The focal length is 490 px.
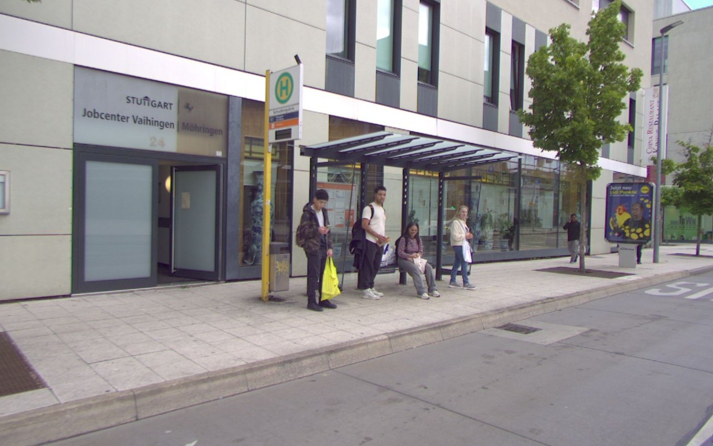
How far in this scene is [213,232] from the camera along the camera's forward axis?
8.79 meters

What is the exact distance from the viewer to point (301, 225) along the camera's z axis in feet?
22.7

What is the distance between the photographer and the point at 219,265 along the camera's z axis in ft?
28.7

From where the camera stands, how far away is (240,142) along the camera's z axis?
29.2ft

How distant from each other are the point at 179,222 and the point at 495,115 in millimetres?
10286

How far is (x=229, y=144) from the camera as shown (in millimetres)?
8778

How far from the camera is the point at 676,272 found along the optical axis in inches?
563

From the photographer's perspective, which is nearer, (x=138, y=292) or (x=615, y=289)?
(x=138, y=292)

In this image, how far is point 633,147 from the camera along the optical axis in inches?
946

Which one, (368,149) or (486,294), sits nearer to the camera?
(368,149)

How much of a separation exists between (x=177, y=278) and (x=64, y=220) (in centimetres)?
250

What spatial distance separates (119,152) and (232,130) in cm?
210

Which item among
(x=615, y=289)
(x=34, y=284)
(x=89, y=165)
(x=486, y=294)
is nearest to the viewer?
(x=34, y=284)

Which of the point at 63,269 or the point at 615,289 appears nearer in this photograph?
the point at 63,269

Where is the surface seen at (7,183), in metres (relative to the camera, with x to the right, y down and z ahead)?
(-4.87, -0.53, 6.34)

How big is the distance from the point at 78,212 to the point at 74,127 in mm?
1242

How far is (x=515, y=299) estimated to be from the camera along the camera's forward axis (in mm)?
8423

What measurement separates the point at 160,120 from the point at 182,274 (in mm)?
2872

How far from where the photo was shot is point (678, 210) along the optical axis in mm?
39123

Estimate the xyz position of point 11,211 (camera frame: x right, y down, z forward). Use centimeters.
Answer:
(-481, -16, 634)

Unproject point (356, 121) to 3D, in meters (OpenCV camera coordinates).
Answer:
(-0.03, -2.28, 11.33)

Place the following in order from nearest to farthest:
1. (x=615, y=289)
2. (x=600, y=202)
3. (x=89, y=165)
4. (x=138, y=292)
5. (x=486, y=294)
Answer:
(x=89, y=165), (x=138, y=292), (x=486, y=294), (x=615, y=289), (x=600, y=202)

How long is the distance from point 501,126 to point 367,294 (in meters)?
9.62
